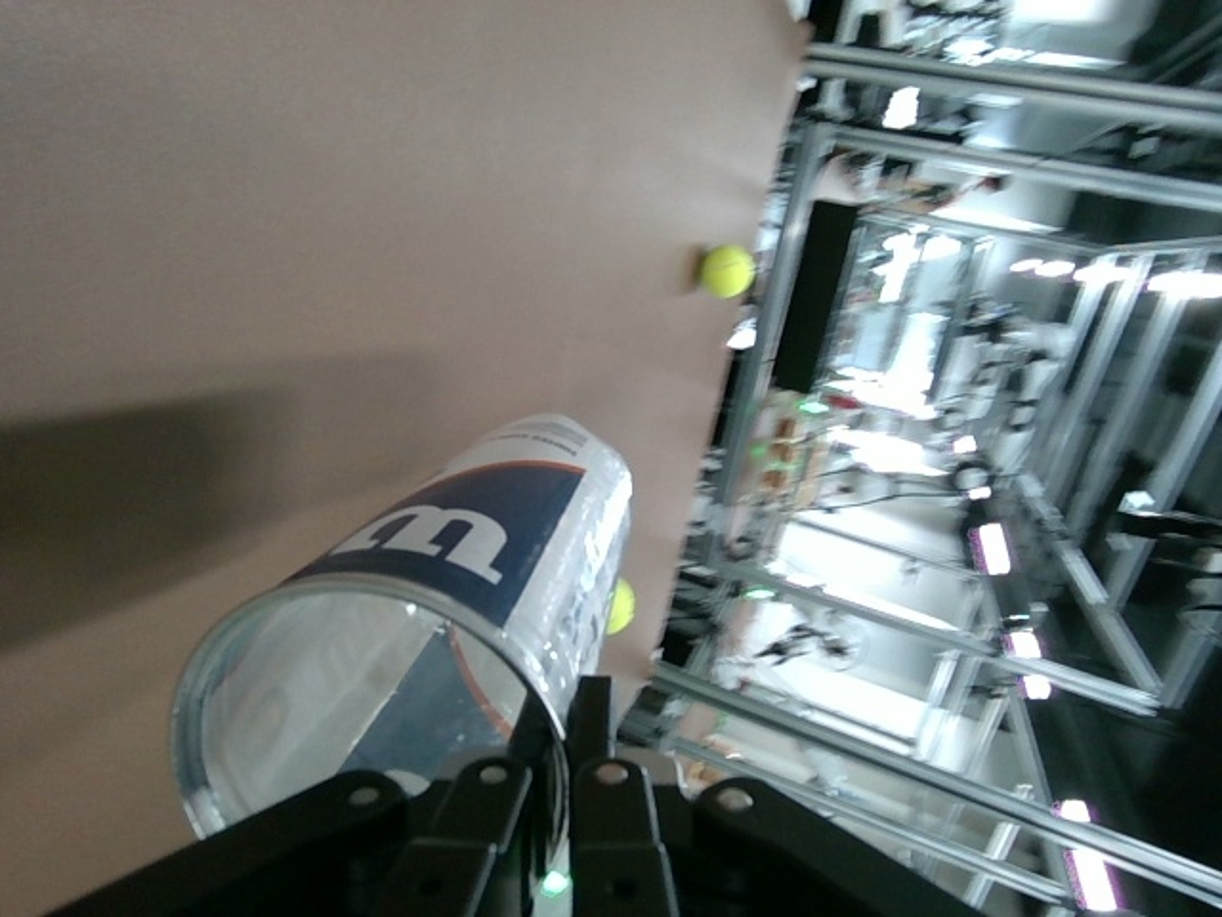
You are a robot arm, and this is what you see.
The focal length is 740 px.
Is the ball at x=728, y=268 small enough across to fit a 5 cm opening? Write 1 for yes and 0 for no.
0
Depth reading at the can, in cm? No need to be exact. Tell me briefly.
That's 21 cm.
